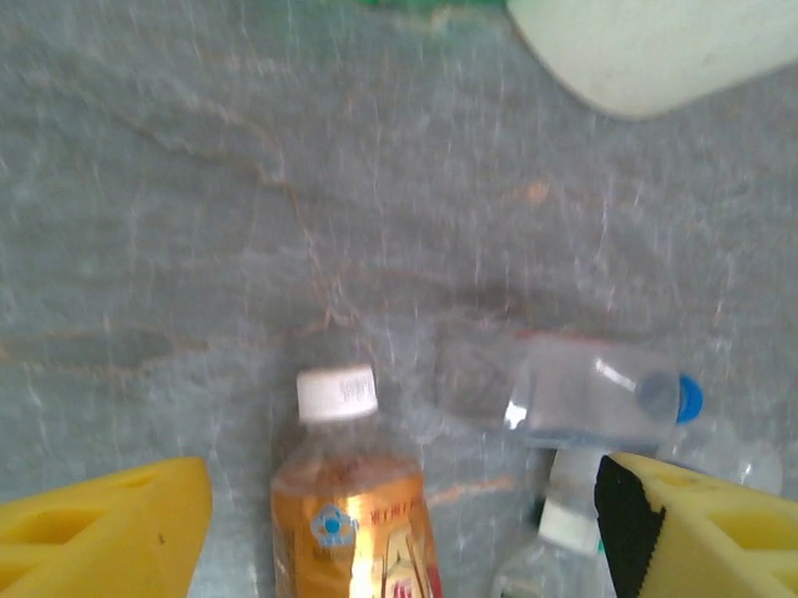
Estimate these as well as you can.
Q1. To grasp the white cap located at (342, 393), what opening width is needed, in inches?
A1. 0.7 in.

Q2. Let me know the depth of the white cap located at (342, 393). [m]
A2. 0.180 m.

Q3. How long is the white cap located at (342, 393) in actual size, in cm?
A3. 2.9 cm.

